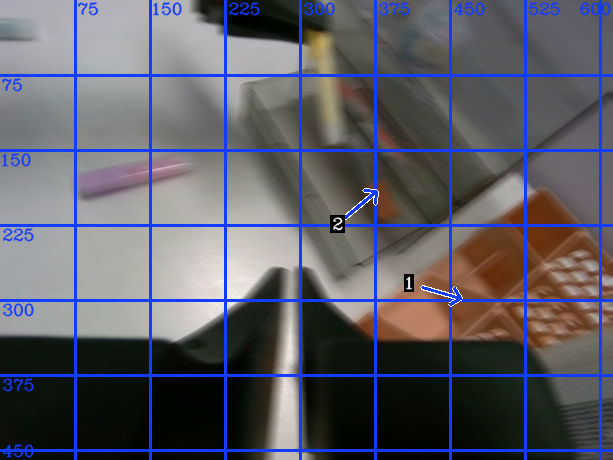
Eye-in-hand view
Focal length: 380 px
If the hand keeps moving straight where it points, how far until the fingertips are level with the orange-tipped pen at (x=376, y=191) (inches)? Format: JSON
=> {"estimate_in": 9.3}
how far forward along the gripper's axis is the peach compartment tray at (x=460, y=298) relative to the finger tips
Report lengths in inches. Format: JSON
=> {"estimate_in": 4.1}
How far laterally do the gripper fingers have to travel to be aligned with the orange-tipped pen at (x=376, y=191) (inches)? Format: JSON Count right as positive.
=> {"right_in": 3.4}
